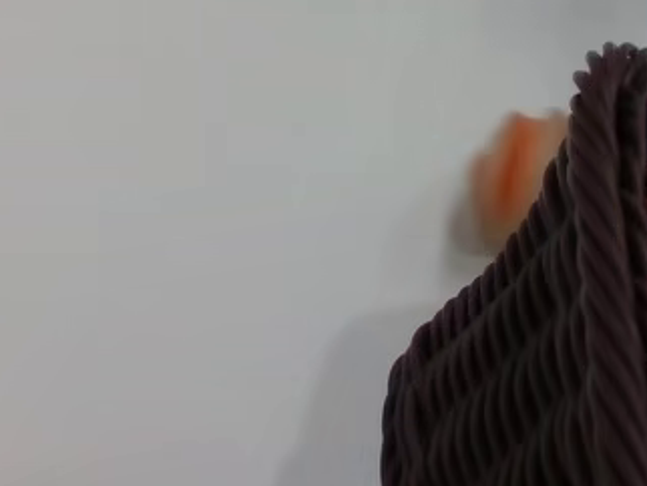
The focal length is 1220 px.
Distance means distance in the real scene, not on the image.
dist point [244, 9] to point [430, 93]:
7.8 cm
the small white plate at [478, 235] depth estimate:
not in view
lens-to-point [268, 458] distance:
36.6 cm
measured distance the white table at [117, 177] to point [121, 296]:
4.5 cm
